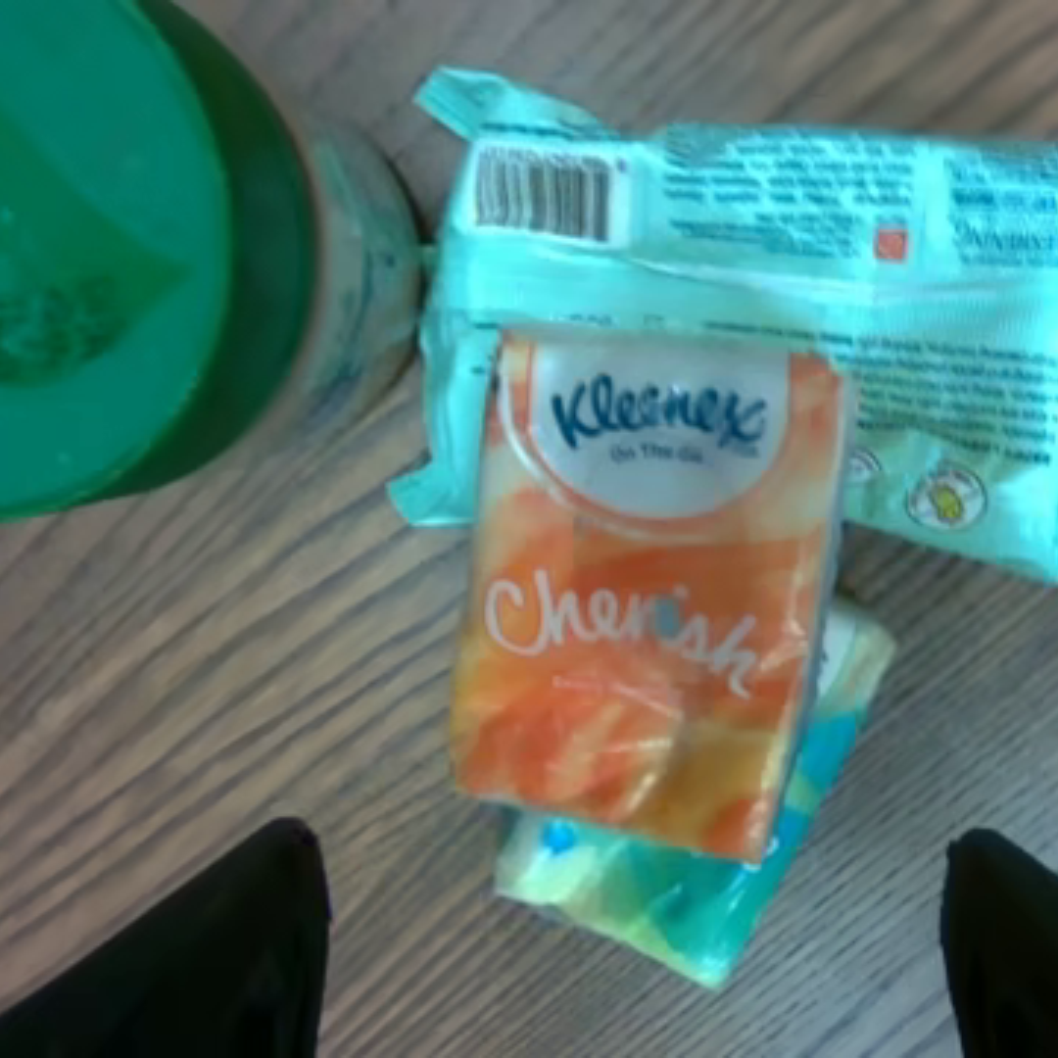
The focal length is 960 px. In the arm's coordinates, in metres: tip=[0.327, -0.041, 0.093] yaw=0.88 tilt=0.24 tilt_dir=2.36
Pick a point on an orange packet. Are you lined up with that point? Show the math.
Orange packet: at (662, 439)
Spot straight below the gripper: (652, 700)
Gap right in the image ≈ 0.001 m
Gap up in the image ≈ 0.038 m
Image right, in the arm's axes = (cos(yaw), sin(yaw)) = (cos(0.88), sin(0.88)) = (0.637, 0.771)
Image up, in the arm's axes = (-sin(yaw), cos(yaw)) = (-0.771, 0.637)
Move = gap right · image right + gap up · image up = 0.001 · (0.637, 0.771) + 0.038 · (-0.771, 0.637) = (-0.029, 0.025) m
Goal = tip + move = (0.327, -0.041) + (-0.029, 0.025) = (0.298, -0.016) m
Length of the move = √((-0.029)² + 0.025²) = 0.038 m
Lined up (within 0.02 m)? 0.038 ≥ 0.02, so no
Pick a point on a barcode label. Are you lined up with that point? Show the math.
Barcode label: at (545, 192)
Spot straight below the gripper: (652, 700)
Gap right in the image ≈ -0.018 m
Gap up in the image ≈ 0.076 m
Image right, in the arm's axes = (cos(yaw), sin(yaw)) = (cos(0.88), sin(0.88)) = (0.637, 0.771)
Image up, in the arm's axes = (-sin(yaw), cos(yaw)) = (-0.771, 0.637)
Move = gap right · image right + gap up · image up = -0.018 · (0.637, 0.771) + 0.076 · (-0.771, 0.637) = (-0.070, 0.035) m
Goal = tip + move = (0.327, -0.041) + (-0.070, 0.035) = (0.257, -0.006) m
Length of the move = √((-0.070)² + 0.035²) = 0.078 m
Lined up (within 0.02 m)? 0.078 ≥ 0.02, so no
